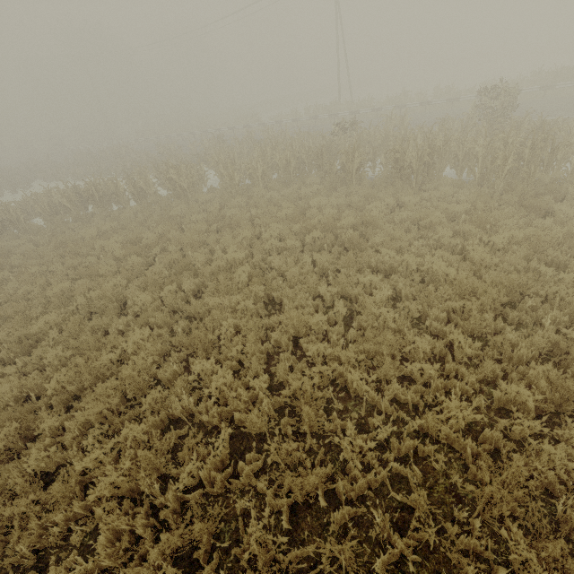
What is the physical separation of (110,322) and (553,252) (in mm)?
10792

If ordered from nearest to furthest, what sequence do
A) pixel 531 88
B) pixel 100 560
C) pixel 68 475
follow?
pixel 100 560, pixel 68 475, pixel 531 88

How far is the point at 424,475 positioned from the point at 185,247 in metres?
9.29

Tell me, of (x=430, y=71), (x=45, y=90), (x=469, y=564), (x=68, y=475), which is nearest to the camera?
(x=469, y=564)

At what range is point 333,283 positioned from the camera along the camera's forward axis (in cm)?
703

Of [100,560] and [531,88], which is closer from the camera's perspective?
[100,560]

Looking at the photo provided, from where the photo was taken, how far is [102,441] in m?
4.78

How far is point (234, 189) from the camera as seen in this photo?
45.8ft

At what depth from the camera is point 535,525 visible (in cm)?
309

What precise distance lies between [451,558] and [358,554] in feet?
3.25

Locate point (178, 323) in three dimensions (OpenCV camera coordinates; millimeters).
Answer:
(-2781, 927, 7324)

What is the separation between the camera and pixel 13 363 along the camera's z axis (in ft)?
23.2

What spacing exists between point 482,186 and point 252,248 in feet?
30.7

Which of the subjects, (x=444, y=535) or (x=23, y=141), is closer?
(x=444, y=535)

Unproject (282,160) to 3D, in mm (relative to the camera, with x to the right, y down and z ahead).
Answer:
(-202, -6301, 14352)

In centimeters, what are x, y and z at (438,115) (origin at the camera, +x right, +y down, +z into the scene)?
(1145, -1302, 2175)

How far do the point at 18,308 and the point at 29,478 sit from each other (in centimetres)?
607

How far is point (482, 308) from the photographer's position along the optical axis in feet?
18.6

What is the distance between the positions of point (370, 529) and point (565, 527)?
6.91 feet

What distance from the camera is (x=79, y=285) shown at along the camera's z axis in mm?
8969

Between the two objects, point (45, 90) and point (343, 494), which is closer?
point (343, 494)
